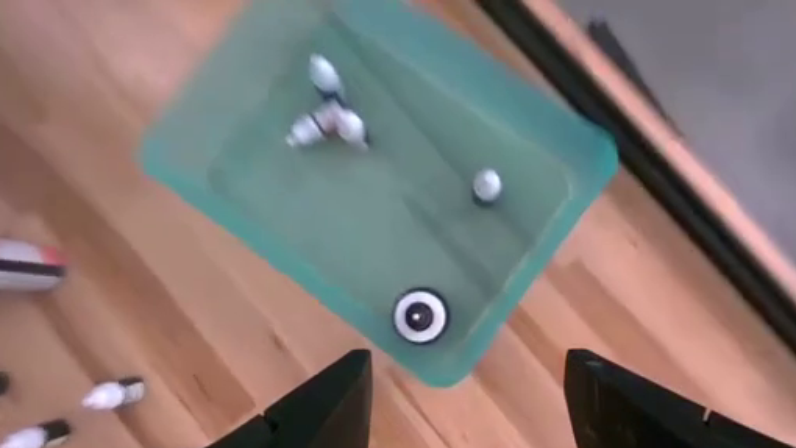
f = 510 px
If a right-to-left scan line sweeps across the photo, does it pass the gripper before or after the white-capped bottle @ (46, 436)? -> Before
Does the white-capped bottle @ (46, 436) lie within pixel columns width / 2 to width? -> No
